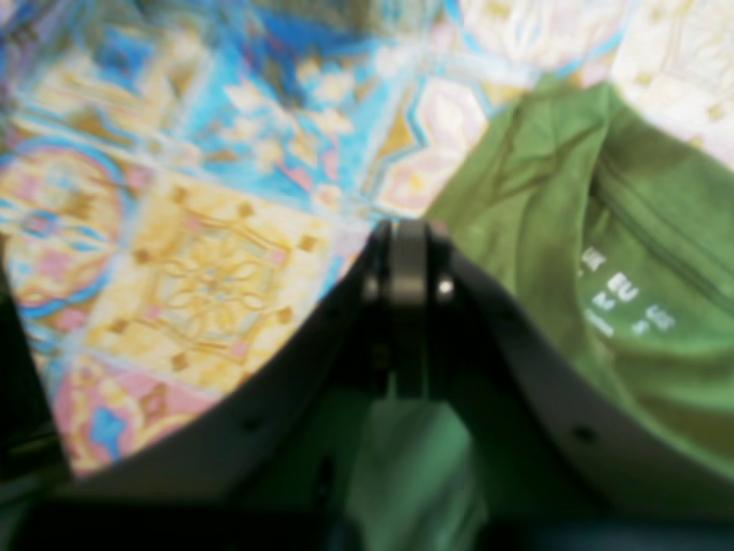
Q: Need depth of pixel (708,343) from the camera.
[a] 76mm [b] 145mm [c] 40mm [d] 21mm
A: [b]
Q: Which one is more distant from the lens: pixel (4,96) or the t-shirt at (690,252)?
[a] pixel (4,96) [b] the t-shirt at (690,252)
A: [a]
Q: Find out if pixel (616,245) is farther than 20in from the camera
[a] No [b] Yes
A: [a]
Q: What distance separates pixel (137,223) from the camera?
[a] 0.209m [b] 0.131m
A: [a]
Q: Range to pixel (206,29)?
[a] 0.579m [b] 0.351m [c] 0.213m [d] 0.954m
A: [c]
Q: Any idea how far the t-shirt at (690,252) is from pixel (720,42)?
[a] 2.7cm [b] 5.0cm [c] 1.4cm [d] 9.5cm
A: [d]
